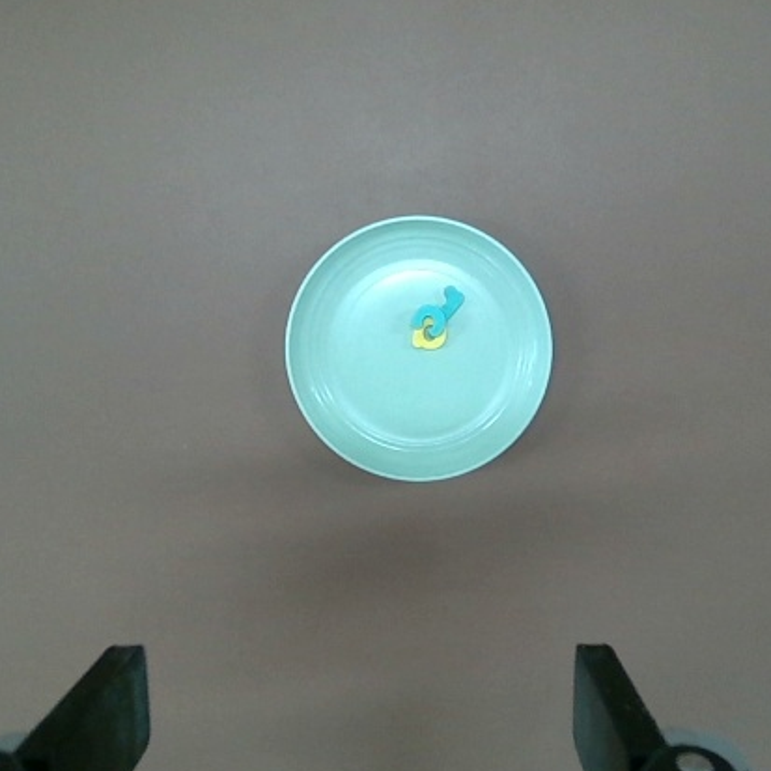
Input: Before I do anything, I need to know how wide the pale mint-green plate located at (413, 415) is. Measure in centimeters.
Output: About 19.6 centimeters, judging by the image.
Input: Tell me the distance between the camera and the pale mint-green plate located at (413, 415). Measure in centimeters.
Output: The depth is 56.0 centimeters.
